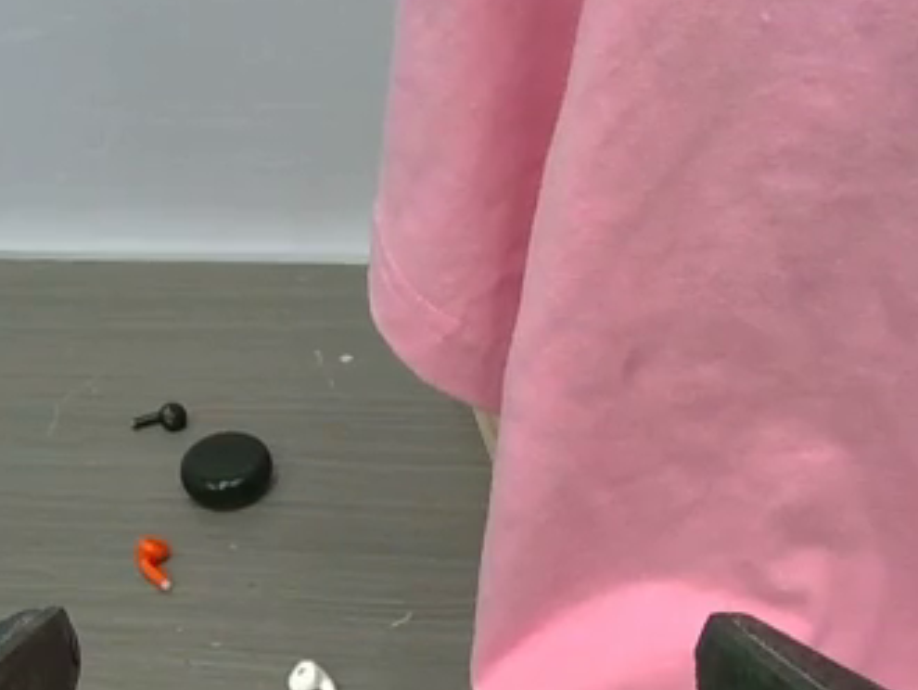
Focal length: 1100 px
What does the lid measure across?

about 47 mm

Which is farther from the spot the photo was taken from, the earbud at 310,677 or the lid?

the lid

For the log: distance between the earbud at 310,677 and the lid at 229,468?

about 139 mm

